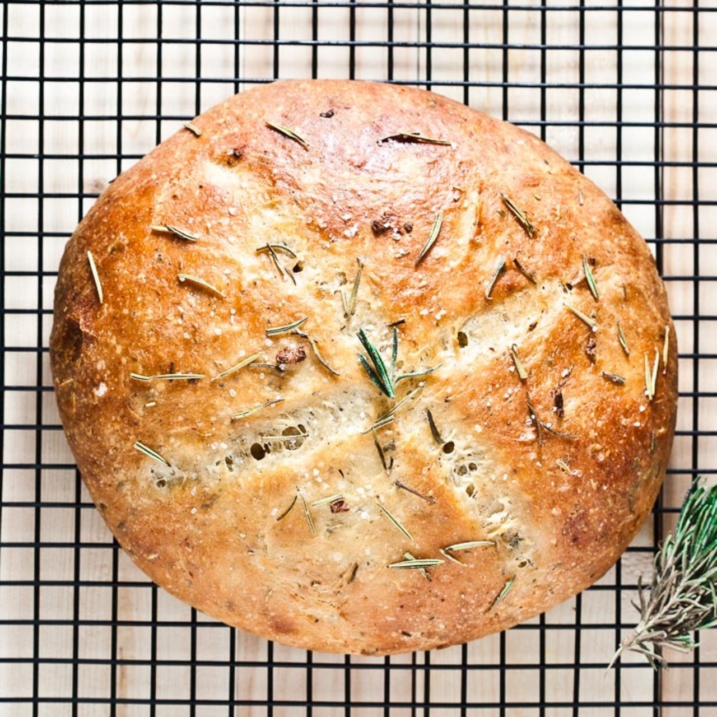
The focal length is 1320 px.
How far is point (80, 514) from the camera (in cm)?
53.4
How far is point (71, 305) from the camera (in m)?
0.46
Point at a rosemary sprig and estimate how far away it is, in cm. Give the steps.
Pixel: (385, 371)
Endpoints: (357, 335), (402, 379)
Size in the image = sqrt((402 - 357)^2 + (379 - 335)^2) = 63 px
Actual size ≈ 2.1 cm
Depth = focal length * actual size / size in the image = 1320 * 2.1 / 63 = 44.0 cm
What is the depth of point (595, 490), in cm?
45.0
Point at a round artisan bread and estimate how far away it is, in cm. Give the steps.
Pixel: (364, 368)
Endpoints: (59, 287), (670, 446)
Size in the image = sqrt((670 - 59)^2 + (446 - 287)^2) = 631 px
Actual size ≈ 21.2 cm
Depth = focal length * actual size / size in the image = 1320 * 21.2 / 631 = 44.3 cm
